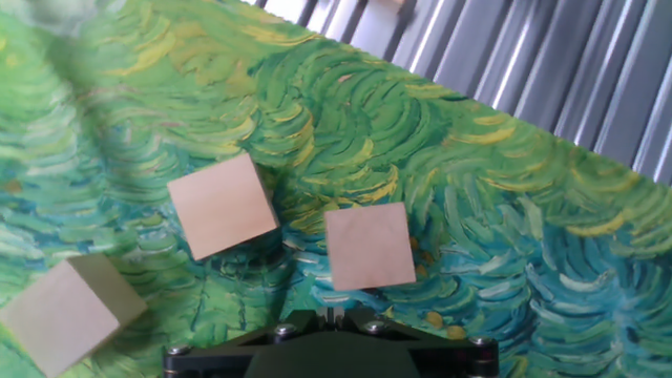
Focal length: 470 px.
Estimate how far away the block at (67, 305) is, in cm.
32.0
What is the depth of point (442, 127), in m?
0.410
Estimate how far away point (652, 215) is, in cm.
41.7
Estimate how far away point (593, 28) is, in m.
0.430
